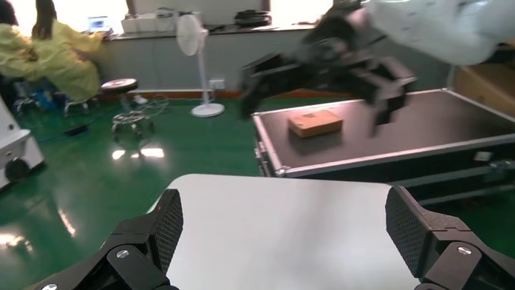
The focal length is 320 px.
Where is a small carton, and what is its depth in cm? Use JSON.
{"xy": [315, 123], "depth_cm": 158.6}
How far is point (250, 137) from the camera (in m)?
2.667
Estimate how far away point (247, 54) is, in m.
3.068
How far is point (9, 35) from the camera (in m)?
2.637
